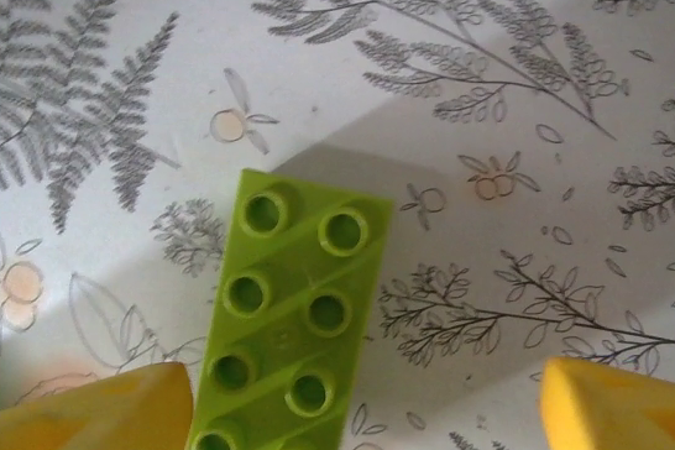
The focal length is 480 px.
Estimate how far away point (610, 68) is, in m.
0.110
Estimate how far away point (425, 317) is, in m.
0.114
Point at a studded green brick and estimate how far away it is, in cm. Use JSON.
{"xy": [289, 350], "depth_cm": 9.6}
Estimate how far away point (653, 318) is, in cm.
11.0
